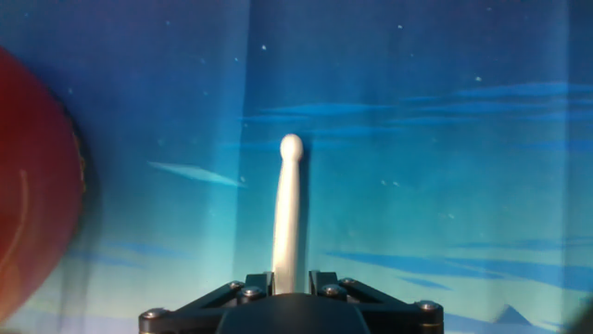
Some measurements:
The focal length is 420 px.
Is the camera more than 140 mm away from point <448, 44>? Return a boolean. True
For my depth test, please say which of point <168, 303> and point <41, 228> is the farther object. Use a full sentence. Between point <168, 303> and point <41, 228>, the object deeper in the scene is point <168, 303>.
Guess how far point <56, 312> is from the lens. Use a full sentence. The estimated depth of point <56, 312> from the camera is 280 mm.
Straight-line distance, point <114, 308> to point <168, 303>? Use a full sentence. The Euclidean distance from point <114, 308> to point <168, 303> measures 36 mm.
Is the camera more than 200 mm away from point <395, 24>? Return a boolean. True
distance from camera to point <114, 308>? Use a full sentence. From the viewpoint of this photo, point <114, 308> is 281 mm away.
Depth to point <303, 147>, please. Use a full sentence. By my estimate, point <303, 147> is 284 mm from the camera.
